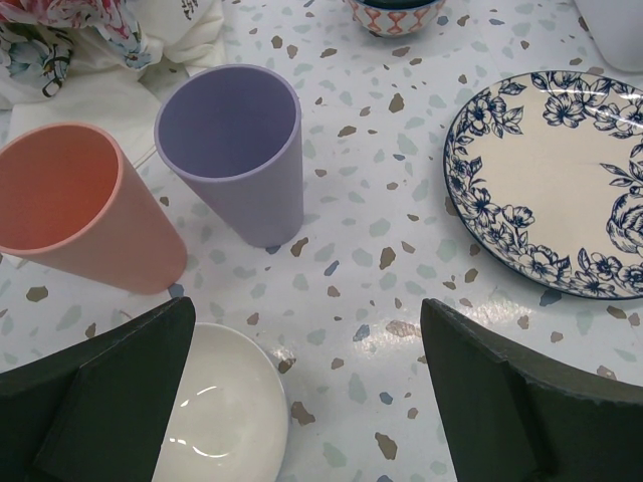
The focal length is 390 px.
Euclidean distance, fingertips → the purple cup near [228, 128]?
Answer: 17.8 centimetres
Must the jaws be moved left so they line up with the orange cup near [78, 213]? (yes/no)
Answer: yes
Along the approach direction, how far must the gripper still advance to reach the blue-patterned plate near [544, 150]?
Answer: 21.0 centimetres
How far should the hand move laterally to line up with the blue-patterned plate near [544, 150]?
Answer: right by 20.1 centimetres
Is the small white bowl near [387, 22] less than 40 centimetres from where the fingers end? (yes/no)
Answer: yes
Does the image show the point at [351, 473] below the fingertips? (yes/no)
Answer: yes
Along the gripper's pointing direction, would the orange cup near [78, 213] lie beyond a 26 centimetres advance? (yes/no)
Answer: no
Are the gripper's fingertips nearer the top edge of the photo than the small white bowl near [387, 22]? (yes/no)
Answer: no
